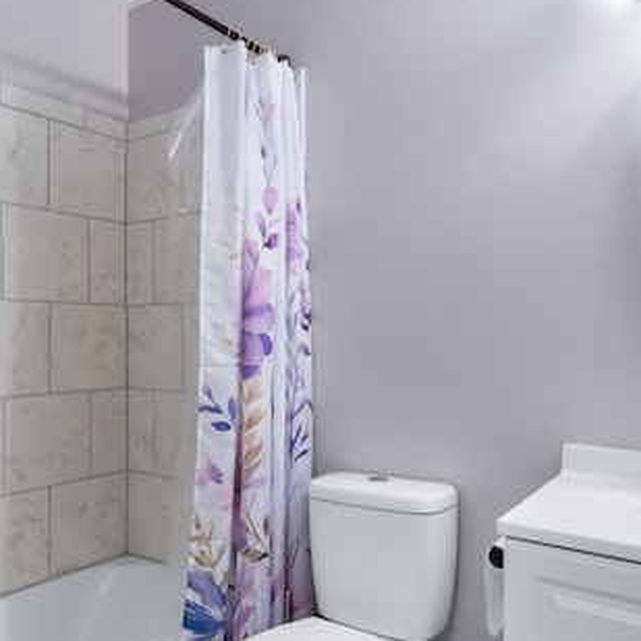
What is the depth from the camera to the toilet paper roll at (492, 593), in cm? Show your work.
Edges: (494, 540), (492, 637)
True size parallel to the image plane ≈ 19.8 cm
Apparent size = √((494 - 492)² + (637 - 540)²) = 97 px
Focal length ≈ 640 px
Distance from the camera = focal length · true size / apparent size = 640 · 19.8 / 97 = 130.6 cm
